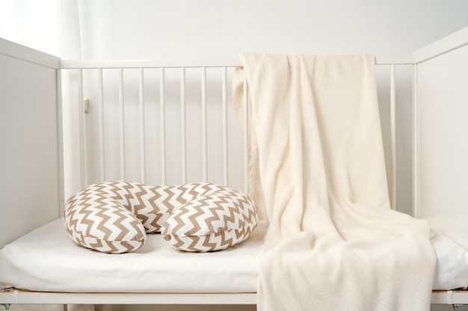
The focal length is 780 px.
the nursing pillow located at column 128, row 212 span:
1.7 feet
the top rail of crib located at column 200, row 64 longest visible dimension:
3.8 feet
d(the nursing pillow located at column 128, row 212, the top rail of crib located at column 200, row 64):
2.1 feet
